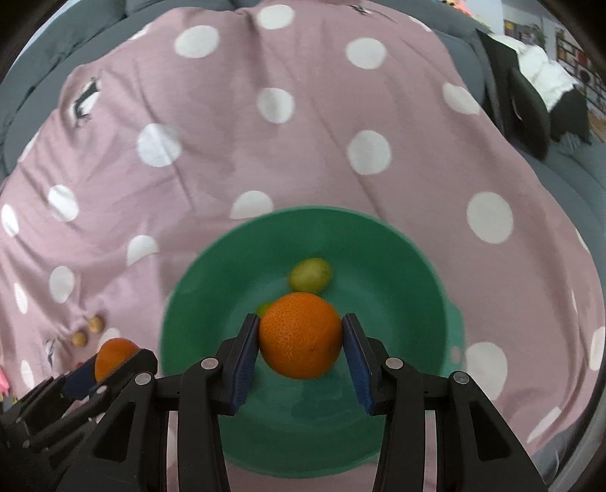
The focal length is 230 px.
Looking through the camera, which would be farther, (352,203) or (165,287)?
(352,203)

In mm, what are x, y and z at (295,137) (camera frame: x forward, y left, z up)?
(342, 11, 196)

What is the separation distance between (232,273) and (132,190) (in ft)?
0.763

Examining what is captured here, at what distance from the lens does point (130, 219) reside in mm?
300

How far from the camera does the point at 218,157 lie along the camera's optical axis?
32.5cm

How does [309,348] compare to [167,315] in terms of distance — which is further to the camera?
[167,315]

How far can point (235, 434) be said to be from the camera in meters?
0.133

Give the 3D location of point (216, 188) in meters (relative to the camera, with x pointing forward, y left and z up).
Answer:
(0.344, 0.136, 0.113)

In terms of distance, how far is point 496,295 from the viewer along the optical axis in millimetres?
200

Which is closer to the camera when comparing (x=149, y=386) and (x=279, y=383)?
(x=149, y=386)

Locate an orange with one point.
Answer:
(301, 335)

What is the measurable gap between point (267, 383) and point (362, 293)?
0.122m

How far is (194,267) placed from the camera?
7.48 inches

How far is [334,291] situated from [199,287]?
0.130m

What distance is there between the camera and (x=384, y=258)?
7.51 inches

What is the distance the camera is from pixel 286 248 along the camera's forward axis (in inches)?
9.17

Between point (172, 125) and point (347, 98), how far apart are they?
26.6 cm

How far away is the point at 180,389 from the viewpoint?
2.40 inches

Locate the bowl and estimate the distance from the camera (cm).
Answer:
(417, 272), 15.7 cm
